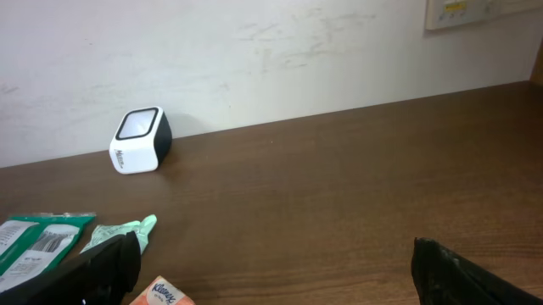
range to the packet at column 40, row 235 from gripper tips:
42 cm
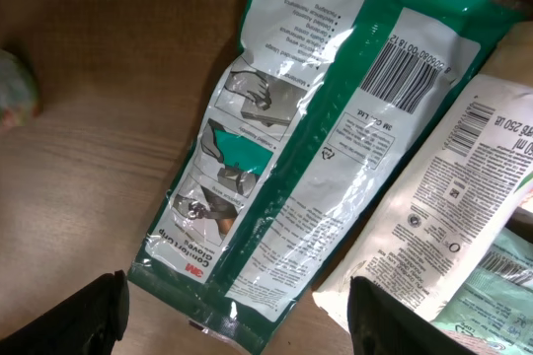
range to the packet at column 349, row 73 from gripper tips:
15 cm
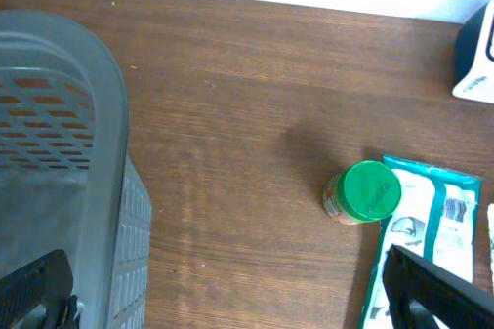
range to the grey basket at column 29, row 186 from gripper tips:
41 cm
